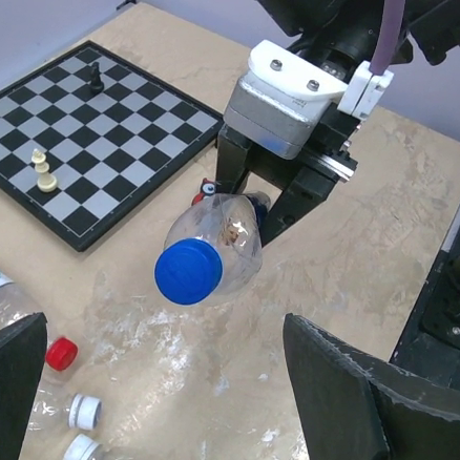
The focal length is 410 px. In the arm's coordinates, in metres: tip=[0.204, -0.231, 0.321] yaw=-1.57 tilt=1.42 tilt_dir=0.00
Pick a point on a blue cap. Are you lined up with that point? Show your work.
Blue cap: at (187, 272)
Going straight down, the gripper lands at: (170, 449)
Offset right in the image ≈ 0.009 m
Offset up in the image ≈ 0.042 m
Image right, in the arm's axes = (cos(yaw), sin(yaw)) = (cos(-1.57), sin(-1.57)) = (0.001, -1.000)
Image up, in the arm's axes = (-sin(yaw), cos(yaw)) = (1.000, 0.001)
Move = offset right * image right + offset up * image up = 0.009 * (0.001, -1.000) + 0.042 * (1.000, 0.001) = (0.042, -0.009) m
New position = tip + move = (0.204, -0.231) + (0.042, -0.009) = (0.246, -0.240) m
Length of the move = sqrt(0.042^2 + (-0.009)^2) = 0.043 m
Lined up (within 0.02 m)? 0.043 >= 0.02, so no
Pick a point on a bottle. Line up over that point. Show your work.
Bottle: at (211, 257)
Going straight down, the gripper lands at: (170, 449)
Offset right in the image ≈ 0.021 m
Offset up in the image ≈ 0.049 m
Image right, in the arm's axes = (cos(yaw), sin(yaw)) = (cos(-1.57), sin(-1.57)) = (0.001, -1.000)
Image up, in the arm's axes = (-sin(yaw), cos(yaw)) = (1.000, 0.001)
Move = offset right * image right + offset up * image up = 0.021 * (0.001, -1.000) + 0.049 * (1.000, 0.001) = (0.049, -0.021) m
New position = tip + move = (0.204, -0.231) + (0.049, -0.021) = (0.253, -0.252) m
Length of the move = sqrt(0.049^2 + (-0.021)^2) = 0.053 m
Lined up before the move (within 0.02 m)? 0.053 >= 0.02, so no
